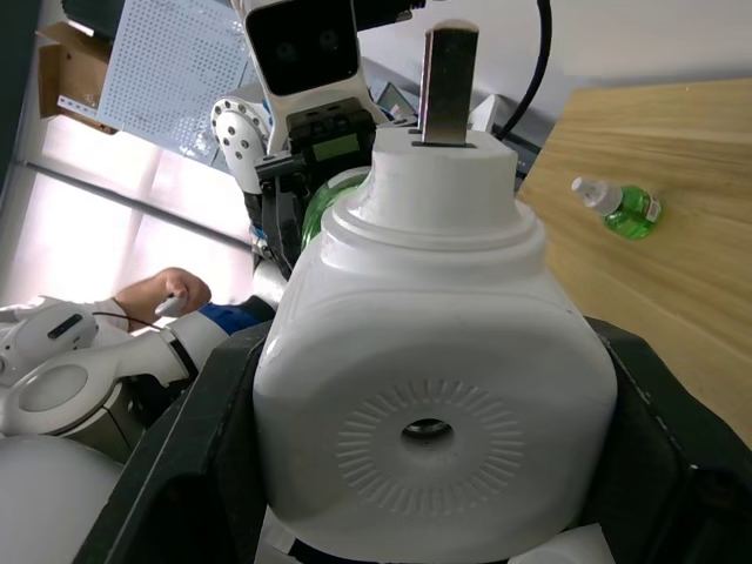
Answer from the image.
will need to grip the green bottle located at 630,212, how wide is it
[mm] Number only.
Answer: 38
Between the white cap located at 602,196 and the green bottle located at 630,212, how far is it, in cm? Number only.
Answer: 3.0
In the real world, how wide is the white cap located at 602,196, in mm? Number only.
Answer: 26
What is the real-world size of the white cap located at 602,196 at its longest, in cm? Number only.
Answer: 4.4
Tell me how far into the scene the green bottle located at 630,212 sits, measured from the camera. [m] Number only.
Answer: 0.417
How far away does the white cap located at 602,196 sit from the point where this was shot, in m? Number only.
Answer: 0.417
